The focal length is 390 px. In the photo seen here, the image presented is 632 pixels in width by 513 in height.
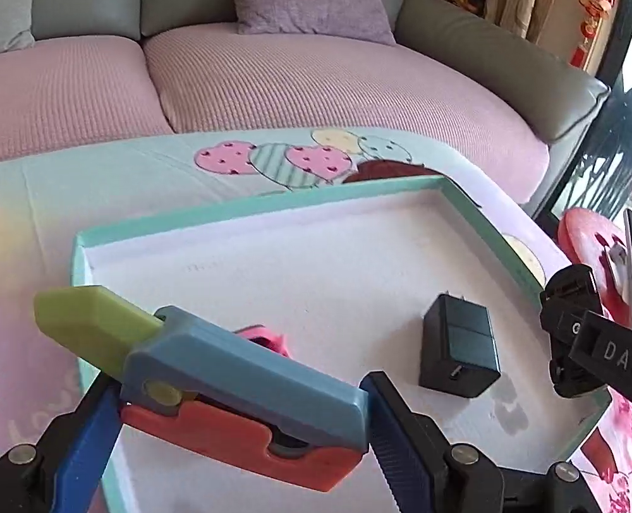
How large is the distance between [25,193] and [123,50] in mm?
510

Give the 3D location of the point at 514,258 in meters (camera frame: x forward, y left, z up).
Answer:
(0.276, -0.156, 0.000)

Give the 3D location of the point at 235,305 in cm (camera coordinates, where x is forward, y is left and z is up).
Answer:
(21.9, 4.6, -2.8)

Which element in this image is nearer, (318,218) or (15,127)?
(318,218)

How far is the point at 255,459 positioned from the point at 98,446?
0.138 feet

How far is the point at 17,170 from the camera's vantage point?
0.262m

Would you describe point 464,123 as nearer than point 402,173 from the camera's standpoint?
No

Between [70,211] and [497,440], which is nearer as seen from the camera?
[497,440]

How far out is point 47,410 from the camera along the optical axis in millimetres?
149

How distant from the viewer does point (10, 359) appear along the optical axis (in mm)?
159

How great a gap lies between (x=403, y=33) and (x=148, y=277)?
1095 millimetres

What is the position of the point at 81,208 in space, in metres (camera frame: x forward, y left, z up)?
(0.247, 0.171, 0.038)

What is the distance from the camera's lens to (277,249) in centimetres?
25.7

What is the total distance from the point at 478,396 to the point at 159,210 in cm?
24.8

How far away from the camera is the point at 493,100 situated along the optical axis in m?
0.748

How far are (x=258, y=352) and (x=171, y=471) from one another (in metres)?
0.104

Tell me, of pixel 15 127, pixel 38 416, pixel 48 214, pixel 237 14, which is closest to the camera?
pixel 38 416

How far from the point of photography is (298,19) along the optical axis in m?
0.718

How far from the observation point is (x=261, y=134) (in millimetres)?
381

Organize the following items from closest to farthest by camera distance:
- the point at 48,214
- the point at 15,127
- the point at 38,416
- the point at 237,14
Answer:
the point at 38,416 < the point at 48,214 < the point at 15,127 < the point at 237,14

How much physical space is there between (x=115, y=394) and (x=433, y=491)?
0.081m

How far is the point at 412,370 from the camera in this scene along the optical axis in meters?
0.217

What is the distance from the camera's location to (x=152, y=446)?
15.3 cm
